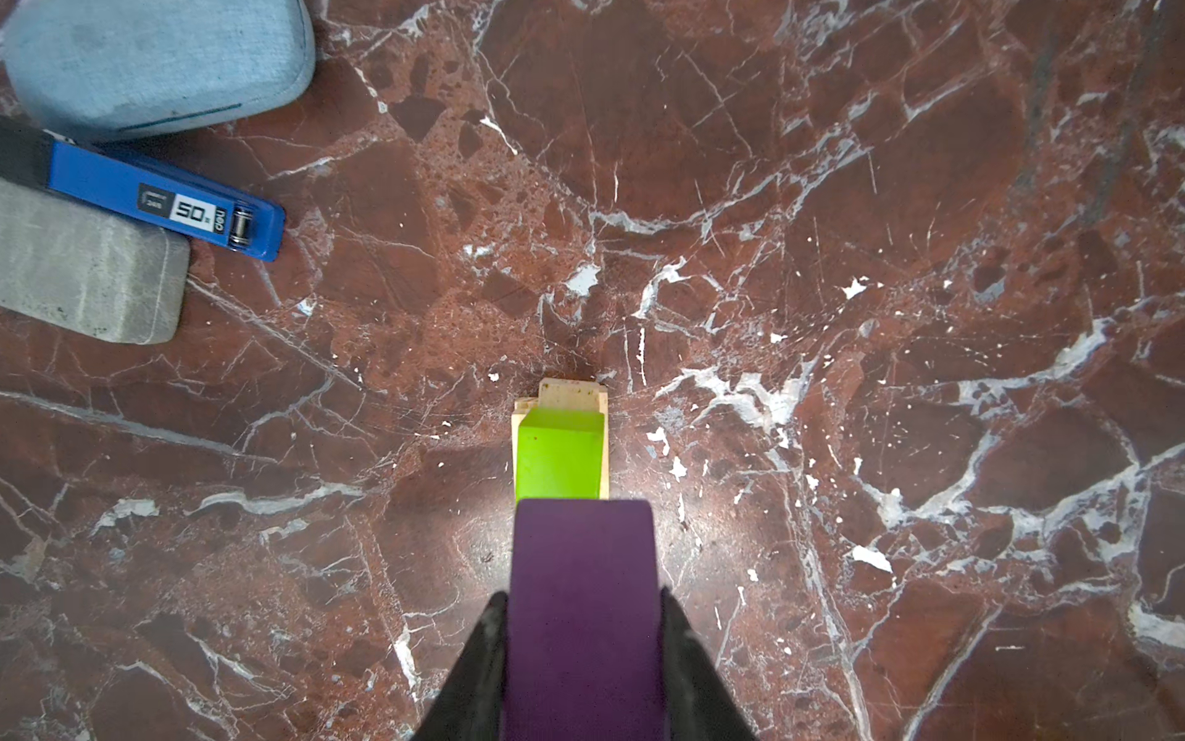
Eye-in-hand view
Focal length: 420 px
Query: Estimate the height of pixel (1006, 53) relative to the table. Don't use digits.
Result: Zero centimetres
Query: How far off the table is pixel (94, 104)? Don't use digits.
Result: Four centimetres
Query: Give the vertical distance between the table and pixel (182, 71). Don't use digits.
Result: Four centimetres
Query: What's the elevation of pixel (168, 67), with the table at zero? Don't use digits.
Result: Four centimetres
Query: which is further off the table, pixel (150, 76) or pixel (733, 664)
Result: Pixel (150, 76)
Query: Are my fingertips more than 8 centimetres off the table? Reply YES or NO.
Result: YES
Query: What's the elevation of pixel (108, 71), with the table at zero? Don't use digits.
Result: Four centimetres
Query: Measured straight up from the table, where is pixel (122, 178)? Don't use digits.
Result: Four centimetres
